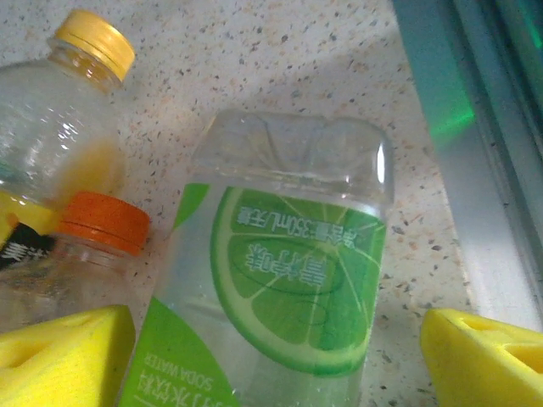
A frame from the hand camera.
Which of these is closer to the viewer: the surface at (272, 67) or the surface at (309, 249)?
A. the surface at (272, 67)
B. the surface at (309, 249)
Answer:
B
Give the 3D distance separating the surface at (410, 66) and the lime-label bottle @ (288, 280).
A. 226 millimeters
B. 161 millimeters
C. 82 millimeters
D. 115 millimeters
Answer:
D
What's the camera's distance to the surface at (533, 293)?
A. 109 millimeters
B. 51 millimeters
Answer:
A
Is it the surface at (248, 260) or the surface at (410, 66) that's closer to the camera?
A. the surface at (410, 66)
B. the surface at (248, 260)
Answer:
B
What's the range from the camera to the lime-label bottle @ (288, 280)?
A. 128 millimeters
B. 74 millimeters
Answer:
B
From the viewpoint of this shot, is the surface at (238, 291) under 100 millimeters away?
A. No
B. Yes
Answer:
B
